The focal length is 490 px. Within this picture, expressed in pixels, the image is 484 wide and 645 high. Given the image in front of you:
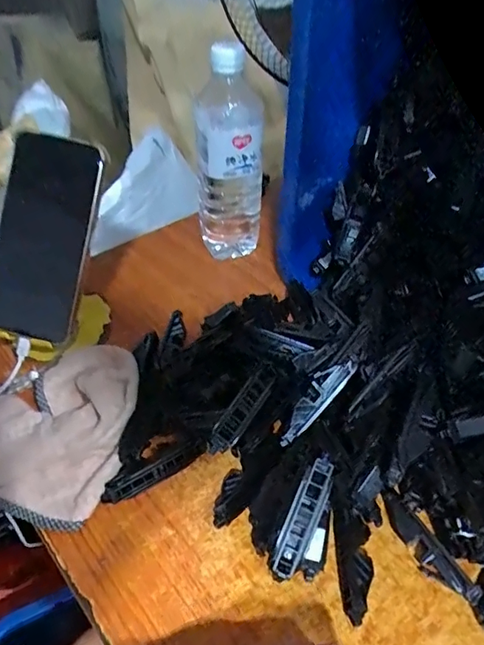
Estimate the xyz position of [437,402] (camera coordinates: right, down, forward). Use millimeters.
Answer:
(128, 52, 321)

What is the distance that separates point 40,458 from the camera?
0.348m

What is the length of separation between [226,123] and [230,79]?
0.042 meters

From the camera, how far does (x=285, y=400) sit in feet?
1.247

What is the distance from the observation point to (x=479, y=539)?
30.3cm

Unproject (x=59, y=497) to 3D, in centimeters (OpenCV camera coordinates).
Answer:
(-12.8, 12.2, 34.3)

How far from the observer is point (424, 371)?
340mm

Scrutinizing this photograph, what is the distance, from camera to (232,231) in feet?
1.803

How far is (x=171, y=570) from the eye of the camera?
0.316m

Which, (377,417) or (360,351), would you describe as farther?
(360,351)

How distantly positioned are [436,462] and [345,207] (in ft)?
0.887

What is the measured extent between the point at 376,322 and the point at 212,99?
0.917ft

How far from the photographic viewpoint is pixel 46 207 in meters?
0.390

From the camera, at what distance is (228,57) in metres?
0.444

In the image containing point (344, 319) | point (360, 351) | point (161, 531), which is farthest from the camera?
point (344, 319)

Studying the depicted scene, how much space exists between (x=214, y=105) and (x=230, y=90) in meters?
0.042

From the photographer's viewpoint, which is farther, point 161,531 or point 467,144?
point 467,144

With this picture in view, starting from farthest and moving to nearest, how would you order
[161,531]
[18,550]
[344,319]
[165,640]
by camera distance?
[18,550]
[344,319]
[161,531]
[165,640]

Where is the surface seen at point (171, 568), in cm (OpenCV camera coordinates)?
(-4.5, 15.9, 31.6)

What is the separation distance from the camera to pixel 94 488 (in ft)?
1.115

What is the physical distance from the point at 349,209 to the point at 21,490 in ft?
1.216

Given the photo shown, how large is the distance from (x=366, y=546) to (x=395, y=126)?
381 millimetres
